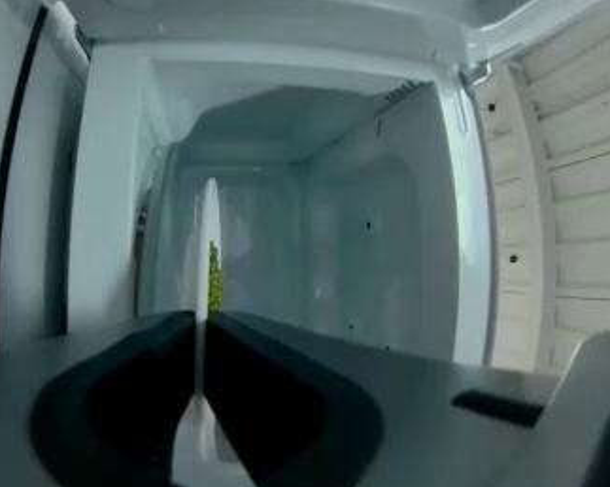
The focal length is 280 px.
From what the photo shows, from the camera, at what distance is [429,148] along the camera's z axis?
197 millimetres

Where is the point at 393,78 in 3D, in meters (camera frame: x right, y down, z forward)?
(0.062, -0.099, 0.167)

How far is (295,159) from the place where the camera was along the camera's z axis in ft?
1.230

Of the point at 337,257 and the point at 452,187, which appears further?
the point at 337,257

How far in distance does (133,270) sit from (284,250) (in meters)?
0.276

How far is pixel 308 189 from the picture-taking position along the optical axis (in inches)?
15.30

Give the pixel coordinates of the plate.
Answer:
(206, 244)

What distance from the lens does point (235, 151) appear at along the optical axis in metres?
0.345

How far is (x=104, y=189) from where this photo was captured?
0.116 meters

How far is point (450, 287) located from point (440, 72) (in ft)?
0.457

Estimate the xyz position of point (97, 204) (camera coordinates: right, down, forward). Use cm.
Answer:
(-10.2, -1.6, 11.6)

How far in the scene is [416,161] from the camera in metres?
0.211

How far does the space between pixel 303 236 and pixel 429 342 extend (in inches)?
8.92

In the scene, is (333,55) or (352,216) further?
(352,216)

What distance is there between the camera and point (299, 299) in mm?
409

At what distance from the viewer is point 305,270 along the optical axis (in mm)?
404

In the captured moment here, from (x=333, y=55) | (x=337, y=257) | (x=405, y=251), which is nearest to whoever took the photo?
(x=333, y=55)

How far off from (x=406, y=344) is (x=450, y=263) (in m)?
0.080
